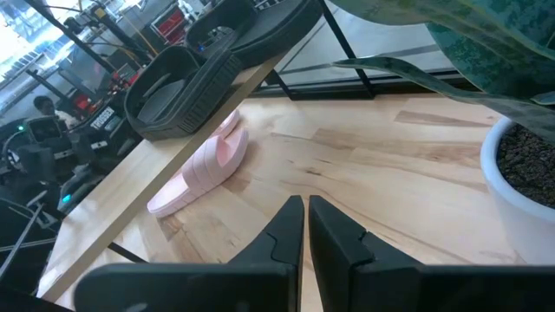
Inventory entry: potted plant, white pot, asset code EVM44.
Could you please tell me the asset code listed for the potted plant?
The asset code listed for the potted plant is EVM44.
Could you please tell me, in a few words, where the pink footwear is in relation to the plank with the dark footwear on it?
Underneath the plank
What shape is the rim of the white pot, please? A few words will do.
Round and curved
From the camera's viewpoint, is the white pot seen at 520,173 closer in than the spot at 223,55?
Yes
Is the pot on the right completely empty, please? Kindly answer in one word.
No
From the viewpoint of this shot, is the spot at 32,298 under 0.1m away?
No
